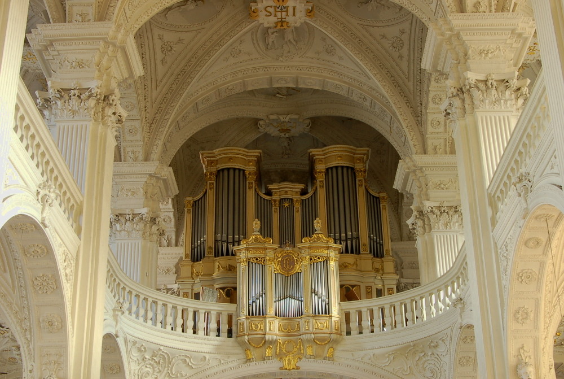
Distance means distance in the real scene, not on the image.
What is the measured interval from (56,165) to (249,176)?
9755mm

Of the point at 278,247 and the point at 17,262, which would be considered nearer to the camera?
the point at 17,262

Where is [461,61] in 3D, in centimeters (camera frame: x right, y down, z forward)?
(290, -206, 1277)

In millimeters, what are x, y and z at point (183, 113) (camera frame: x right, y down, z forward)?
(-2273, -1746, 18297)

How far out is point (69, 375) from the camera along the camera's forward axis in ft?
34.9

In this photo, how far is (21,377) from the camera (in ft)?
48.5

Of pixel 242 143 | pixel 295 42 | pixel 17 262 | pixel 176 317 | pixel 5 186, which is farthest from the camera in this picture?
pixel 242 143

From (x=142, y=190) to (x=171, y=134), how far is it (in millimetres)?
1950

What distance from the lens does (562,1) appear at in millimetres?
8109

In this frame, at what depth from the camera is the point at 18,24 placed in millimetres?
8656

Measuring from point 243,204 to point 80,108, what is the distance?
7711 millimetres

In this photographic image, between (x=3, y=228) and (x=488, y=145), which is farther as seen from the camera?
(x=488, y=145)

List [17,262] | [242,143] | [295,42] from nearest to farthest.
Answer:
[17,262], [295,42], [242,143]

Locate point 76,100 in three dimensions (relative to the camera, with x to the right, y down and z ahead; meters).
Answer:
(-3.21, -1.39, 12.38)

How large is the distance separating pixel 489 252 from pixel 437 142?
6.25 metres

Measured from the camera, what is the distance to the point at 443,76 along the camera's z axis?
13.9 meters

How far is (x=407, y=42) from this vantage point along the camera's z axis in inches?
685

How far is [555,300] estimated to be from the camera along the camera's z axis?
10.8 meters

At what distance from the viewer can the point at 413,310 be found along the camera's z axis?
48.9 feet

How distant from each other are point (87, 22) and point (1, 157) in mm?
5630

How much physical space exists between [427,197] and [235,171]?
17.3ft

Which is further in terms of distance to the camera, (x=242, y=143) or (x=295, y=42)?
(x=242, y=143)

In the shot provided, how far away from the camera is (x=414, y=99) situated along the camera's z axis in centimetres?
1753
